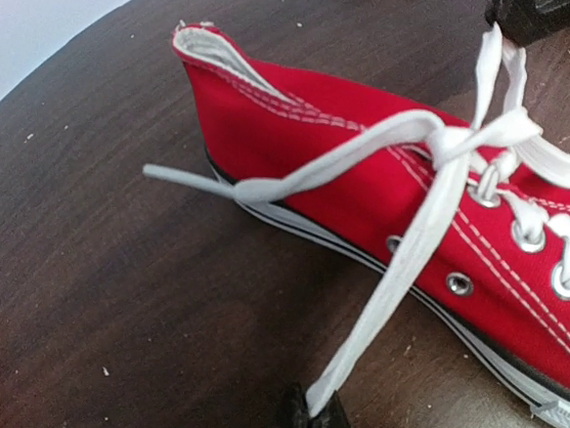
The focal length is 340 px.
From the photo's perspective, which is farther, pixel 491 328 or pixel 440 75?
pixel 440 75

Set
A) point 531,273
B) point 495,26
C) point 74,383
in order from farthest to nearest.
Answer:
point 74,383 → point 495,26 → point 531,273

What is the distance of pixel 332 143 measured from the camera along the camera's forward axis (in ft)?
0.287

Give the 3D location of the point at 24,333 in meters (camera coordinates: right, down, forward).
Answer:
(-0.150, 0.066, 0.150)

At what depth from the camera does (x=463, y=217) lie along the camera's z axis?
0.073 meters

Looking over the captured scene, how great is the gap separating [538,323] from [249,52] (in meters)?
0.230

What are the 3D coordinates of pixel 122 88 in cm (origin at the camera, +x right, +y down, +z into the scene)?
(-13.0, -9.9, 24.2)

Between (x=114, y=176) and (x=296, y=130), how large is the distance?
145 mm

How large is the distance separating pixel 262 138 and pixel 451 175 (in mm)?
57

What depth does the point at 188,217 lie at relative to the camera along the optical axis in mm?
162

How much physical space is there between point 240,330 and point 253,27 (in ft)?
0.735

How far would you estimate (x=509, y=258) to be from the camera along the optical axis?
0.068 meters

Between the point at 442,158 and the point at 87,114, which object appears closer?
the point at 442,158

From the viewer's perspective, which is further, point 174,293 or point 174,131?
point 174,131

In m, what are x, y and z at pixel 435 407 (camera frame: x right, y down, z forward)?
(0.052, 0.068, 0.099)

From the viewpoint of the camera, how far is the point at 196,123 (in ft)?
0.644

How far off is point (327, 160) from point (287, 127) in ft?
0.055

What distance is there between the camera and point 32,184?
0.213 metres

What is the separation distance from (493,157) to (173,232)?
138mm

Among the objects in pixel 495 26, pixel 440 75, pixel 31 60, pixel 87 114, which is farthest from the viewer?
pixel 31 60

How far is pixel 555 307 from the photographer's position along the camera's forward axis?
0.204 ft

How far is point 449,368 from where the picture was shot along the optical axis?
10.5 cm

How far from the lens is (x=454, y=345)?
0.108 metres
